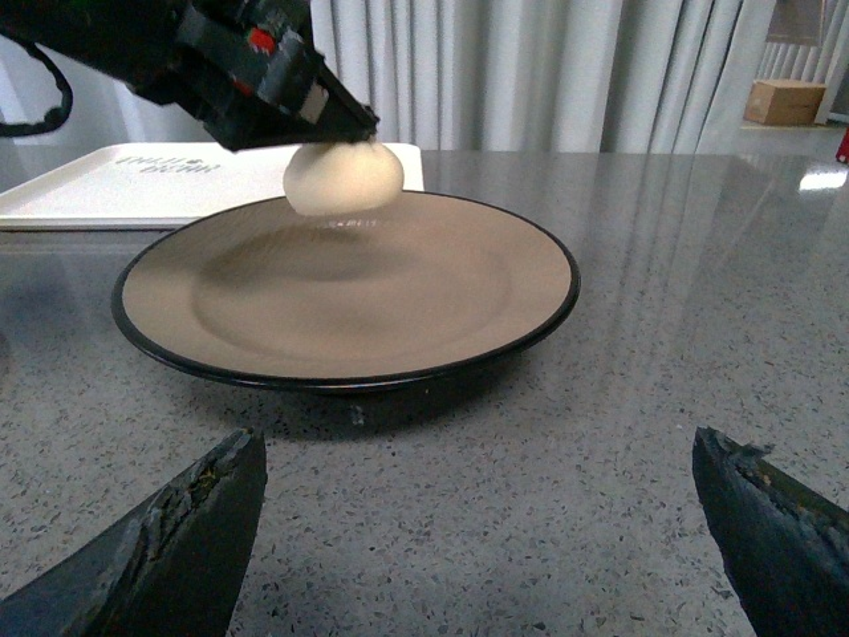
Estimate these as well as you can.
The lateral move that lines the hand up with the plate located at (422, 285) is 10 millimeters left.
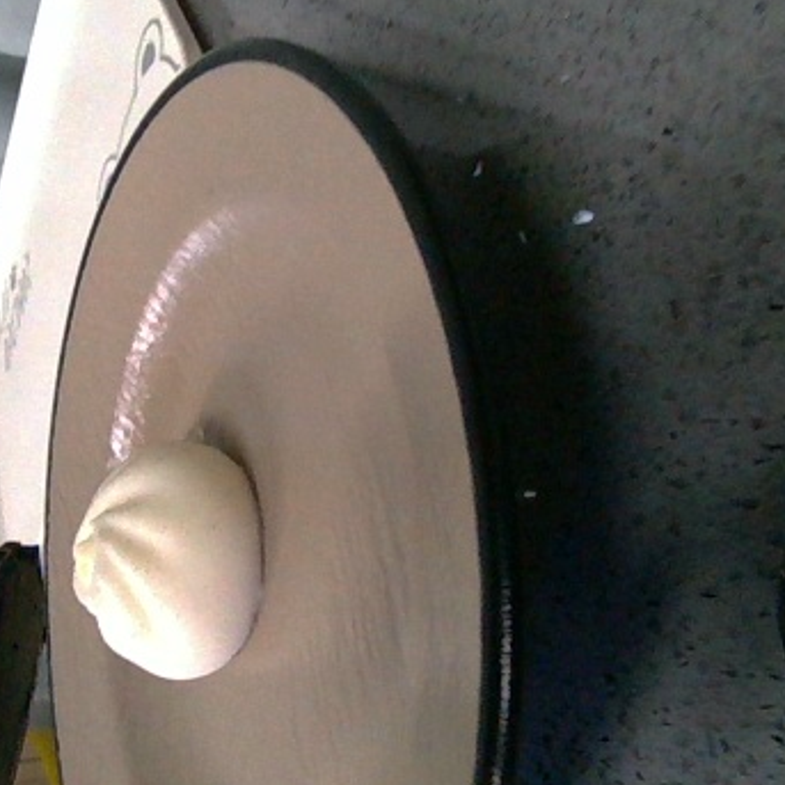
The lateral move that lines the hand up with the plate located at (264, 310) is 21 millimeters left.
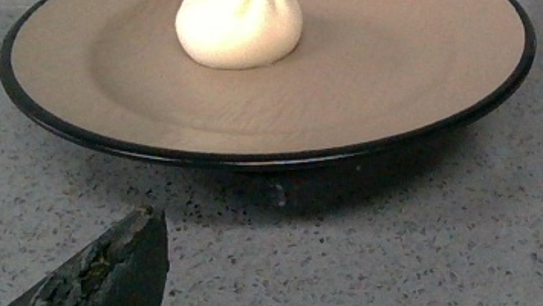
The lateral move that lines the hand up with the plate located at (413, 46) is 22 millimeters right.
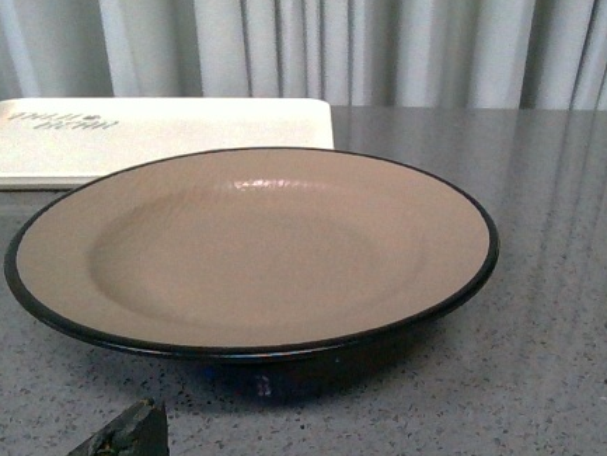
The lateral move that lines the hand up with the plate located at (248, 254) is 54 millimeters left.
